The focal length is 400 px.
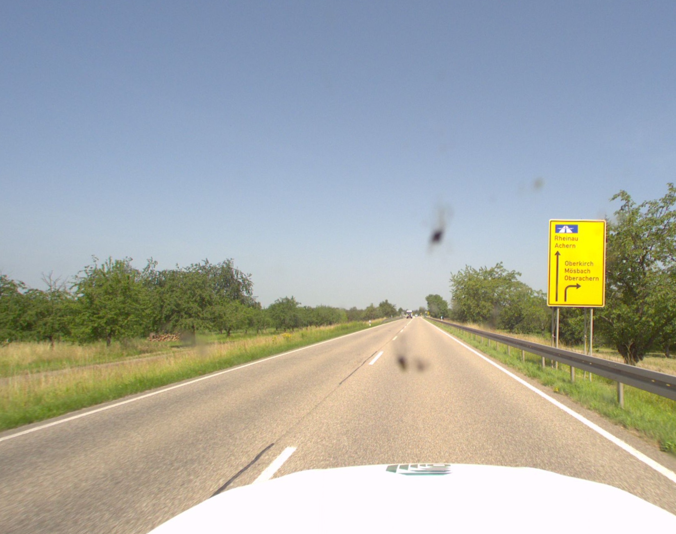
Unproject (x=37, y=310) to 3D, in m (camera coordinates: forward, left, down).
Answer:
(40.18, 25.57, 4.12)

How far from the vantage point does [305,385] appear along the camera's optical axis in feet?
29.0

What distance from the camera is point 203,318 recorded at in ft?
138

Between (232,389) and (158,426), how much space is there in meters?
2.75

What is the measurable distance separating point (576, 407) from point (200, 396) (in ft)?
22.7

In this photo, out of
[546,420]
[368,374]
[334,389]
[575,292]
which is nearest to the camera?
[546,420]

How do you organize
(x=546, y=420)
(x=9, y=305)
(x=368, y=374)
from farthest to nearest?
(x=9, y=305), (x=368, y=374), (x=546, y=420)

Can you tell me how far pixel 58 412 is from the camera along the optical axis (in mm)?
7062

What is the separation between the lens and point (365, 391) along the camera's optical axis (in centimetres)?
786

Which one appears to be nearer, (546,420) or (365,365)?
(546,420)

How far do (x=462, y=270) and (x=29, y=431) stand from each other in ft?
176

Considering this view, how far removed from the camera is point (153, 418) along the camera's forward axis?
6452 mm

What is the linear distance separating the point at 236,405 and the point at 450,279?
52426mm

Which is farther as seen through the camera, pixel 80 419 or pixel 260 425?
pixel 80 419

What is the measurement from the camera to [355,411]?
6175 millimetres

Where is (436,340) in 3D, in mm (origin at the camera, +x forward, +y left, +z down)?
(22880, -5915, 4356)

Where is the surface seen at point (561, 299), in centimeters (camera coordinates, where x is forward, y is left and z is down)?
(1101, -679, 94)

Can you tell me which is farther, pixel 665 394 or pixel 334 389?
pixel 334 389

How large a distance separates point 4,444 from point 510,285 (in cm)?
3867

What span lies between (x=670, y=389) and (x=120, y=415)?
8055mm

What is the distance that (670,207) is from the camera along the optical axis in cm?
1258

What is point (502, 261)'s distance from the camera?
40.4 meters

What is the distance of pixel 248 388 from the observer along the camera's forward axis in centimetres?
885
